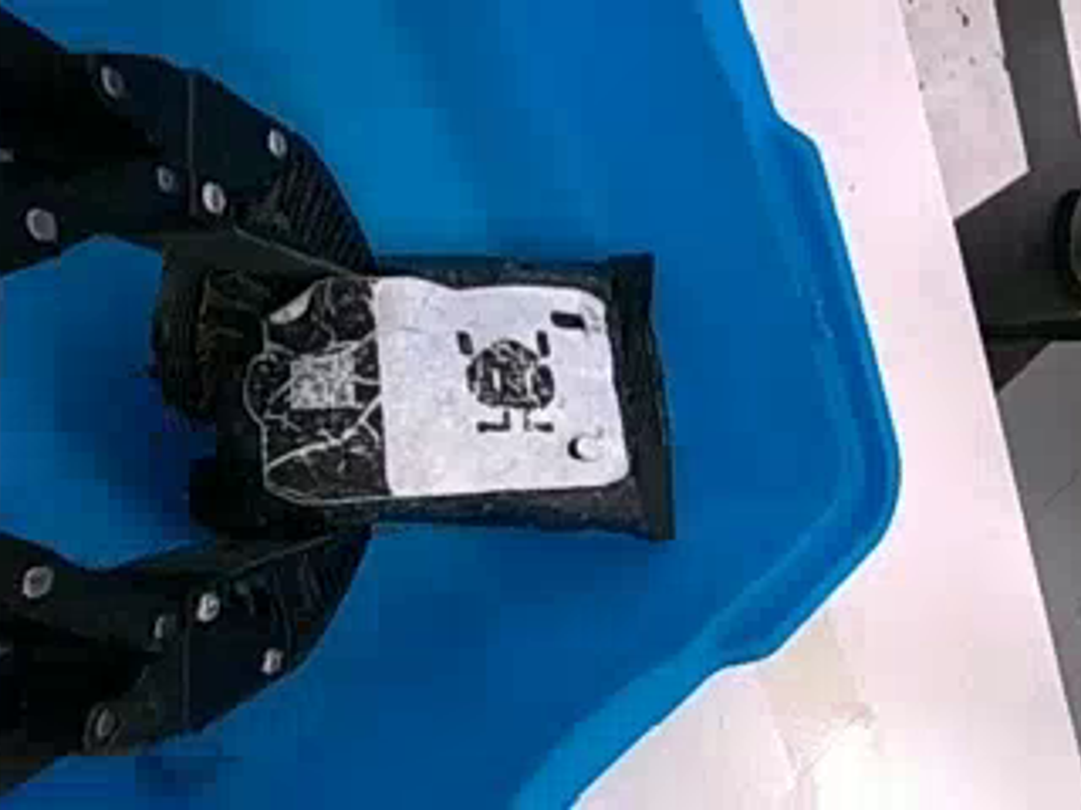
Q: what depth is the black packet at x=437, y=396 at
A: 17.7 cm.
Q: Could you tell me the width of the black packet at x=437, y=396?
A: 6.6 cm.
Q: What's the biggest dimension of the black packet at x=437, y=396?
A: 12.6 cm.
